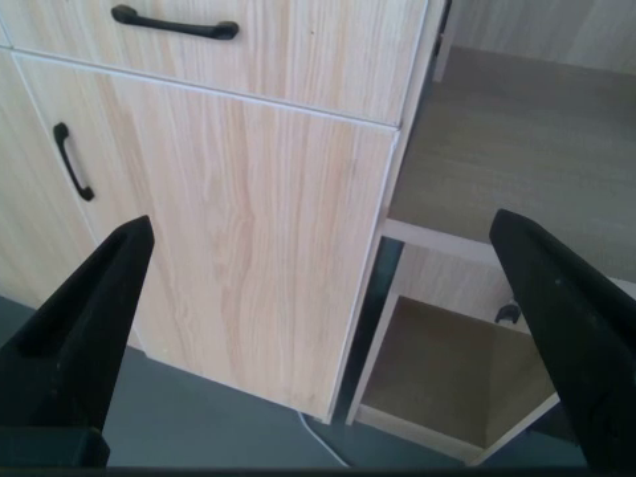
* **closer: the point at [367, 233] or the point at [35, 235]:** The point at [367, 233].
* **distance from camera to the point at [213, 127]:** 19.1 inches.
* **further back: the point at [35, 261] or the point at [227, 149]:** The point at [35, 261].
